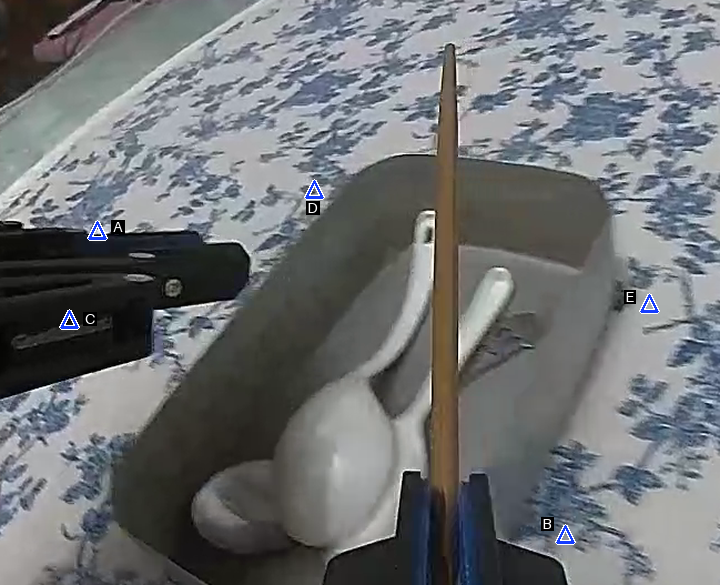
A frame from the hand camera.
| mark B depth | 0.219 m |
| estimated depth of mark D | 0.422 m |
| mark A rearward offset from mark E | 0.190 m |
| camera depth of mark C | 0.130 m |
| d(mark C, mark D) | 0.302 m |
